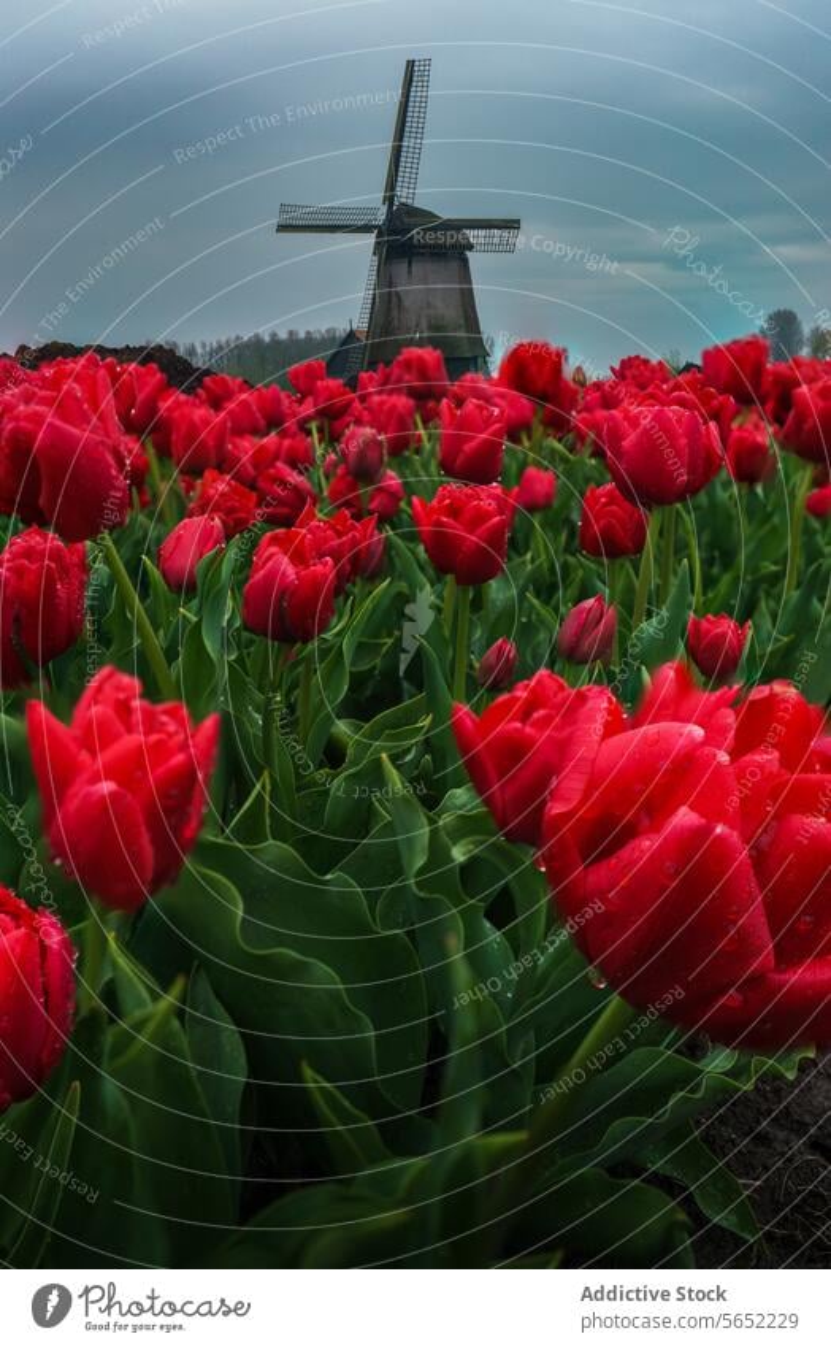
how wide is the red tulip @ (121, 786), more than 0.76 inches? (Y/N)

Y

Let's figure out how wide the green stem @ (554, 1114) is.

The green stem @ (554, 1114) is roughly 0.4 inches across.

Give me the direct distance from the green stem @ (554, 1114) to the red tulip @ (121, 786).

The green stem @ (554, 1114) and the red tulip @ (121, 786) are 7.3 inches apart.

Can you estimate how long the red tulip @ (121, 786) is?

Taking its longest dimension, the red tulip @ (121, 786) measures about 2.7 inches.

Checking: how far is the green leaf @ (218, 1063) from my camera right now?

The depth of the green leaf @ (218, 1063) is 25.2 inches.

